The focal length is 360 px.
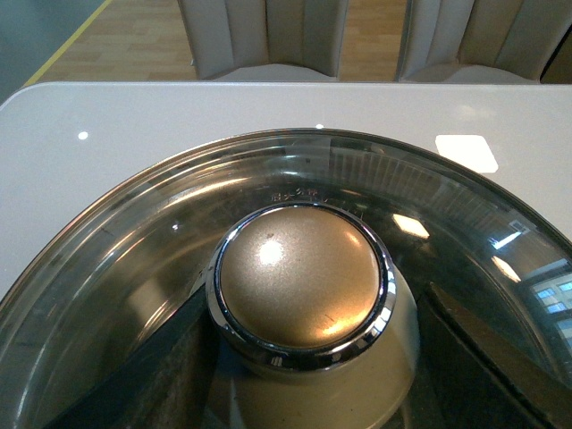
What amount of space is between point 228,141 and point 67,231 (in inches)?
3.45

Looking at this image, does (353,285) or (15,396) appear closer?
(353,285)

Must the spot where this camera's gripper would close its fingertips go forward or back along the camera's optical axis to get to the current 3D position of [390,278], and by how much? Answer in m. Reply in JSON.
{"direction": "back", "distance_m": 0.021}

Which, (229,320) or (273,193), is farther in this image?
(273,193)

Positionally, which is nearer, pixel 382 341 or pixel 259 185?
pixel 382 341

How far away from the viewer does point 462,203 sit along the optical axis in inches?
6.76

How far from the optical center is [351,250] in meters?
0.085

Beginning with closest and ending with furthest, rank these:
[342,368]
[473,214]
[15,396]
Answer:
1. [342,368]
2. [15,396]
3. [473,214]

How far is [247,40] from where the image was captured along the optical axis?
109.8 centimetres

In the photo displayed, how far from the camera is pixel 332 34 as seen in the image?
100.3 cm

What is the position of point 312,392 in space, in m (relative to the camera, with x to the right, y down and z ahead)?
(0.006, 0.039, 0.081)

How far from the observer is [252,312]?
0.076 m

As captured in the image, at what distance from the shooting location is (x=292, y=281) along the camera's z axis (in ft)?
0.265

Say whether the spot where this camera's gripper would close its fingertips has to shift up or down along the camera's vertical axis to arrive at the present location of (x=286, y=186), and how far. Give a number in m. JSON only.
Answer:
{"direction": "up", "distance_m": 0.039}

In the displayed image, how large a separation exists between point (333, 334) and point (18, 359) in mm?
126

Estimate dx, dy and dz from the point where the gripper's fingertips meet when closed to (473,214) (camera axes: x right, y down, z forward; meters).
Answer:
(0.081, -0.023, 0.067)

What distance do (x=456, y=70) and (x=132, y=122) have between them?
1.013 m

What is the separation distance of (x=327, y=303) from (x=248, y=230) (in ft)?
0.090

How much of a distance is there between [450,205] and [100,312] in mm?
172

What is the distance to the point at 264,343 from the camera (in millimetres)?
72

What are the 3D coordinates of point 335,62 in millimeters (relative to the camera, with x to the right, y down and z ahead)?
(151, -467, 1055)

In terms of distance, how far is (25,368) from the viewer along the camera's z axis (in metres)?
0.131

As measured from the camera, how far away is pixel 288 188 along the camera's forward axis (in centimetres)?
19.2

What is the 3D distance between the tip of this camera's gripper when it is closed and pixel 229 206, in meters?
0.099

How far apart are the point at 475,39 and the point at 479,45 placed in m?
0.022

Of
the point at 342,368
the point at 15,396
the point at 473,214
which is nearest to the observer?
the point at 342,368

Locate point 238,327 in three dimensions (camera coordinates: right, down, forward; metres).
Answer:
(-0.010, 0.023, 0.075)
